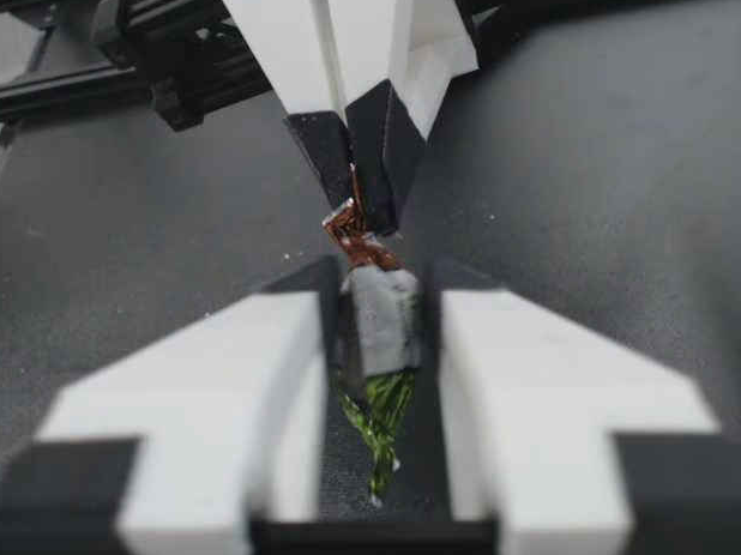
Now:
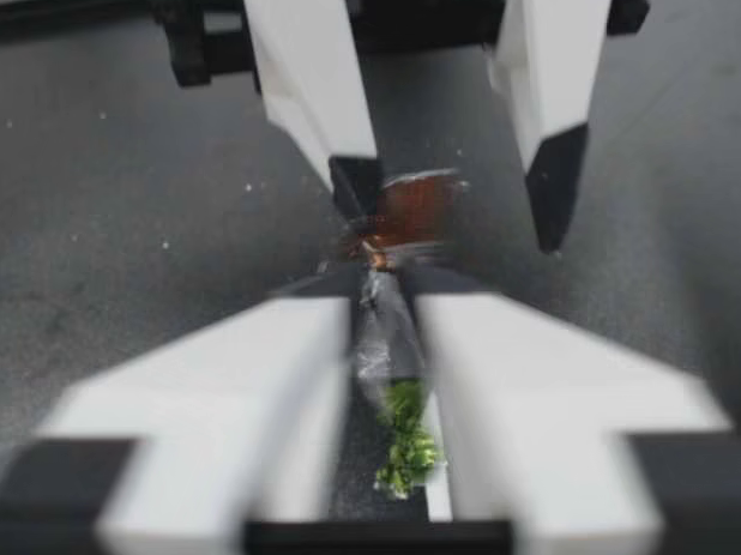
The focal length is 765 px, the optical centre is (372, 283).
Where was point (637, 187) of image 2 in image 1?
[669, 246]
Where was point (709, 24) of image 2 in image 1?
[729, 86]
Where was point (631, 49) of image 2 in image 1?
[653, 111]
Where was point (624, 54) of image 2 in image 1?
[647, 115]
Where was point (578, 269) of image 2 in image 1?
[615, 328]
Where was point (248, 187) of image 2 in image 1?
[286, 256]
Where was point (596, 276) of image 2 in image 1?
[633, 334]
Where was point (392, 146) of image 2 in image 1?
[425, 213]
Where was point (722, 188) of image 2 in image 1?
out of view
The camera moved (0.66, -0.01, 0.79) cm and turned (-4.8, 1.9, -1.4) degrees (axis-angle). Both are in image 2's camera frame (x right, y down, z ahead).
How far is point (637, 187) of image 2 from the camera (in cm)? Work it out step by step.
In image 1: (669, 246)
Lens distortion: small
Corrected for the turn = (669, 246) rotated by (4.8, -1.9, 1.4) degrees = (644, 189)
Disparity in x = 644 − 637 = 7 px, too small to triangulate
Depth by eye ≈ 39.9 cm
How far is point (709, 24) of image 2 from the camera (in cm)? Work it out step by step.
In image 1: (729, 86)
Lens distortion: small
Corrected for the turn = (729, 86) rotated by (4.8, -1.9, 1.4) degrees = (712, 28)
Disparity in y = 28 − 24 = 4 px, too small to triangulate
Depth by eye ≈ 46.5 cm
